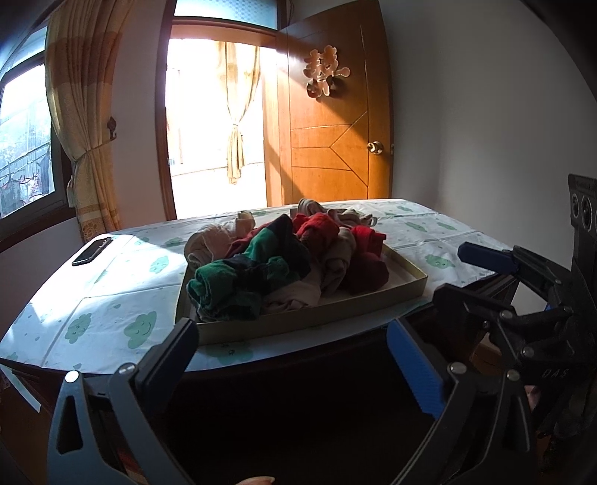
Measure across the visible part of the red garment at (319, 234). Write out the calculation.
Actual span ≈ 4.1 cm
Edges: (306, 221), (330, 245)
Apparent span = √((330 - 306)² + (245 - 221)²) = 34 px
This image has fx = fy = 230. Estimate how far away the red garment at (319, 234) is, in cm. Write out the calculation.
Depth = focal length × actual span / apparent span = 230 × 4.1 / 34 = 27.7 cm
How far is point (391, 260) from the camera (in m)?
0.340
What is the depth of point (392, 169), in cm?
95.7
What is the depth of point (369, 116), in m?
0.899
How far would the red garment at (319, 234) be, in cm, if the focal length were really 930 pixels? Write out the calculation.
Depth = focal length × actual span / apparent span = 930 × 4.1 / 34 = 112.1 cm
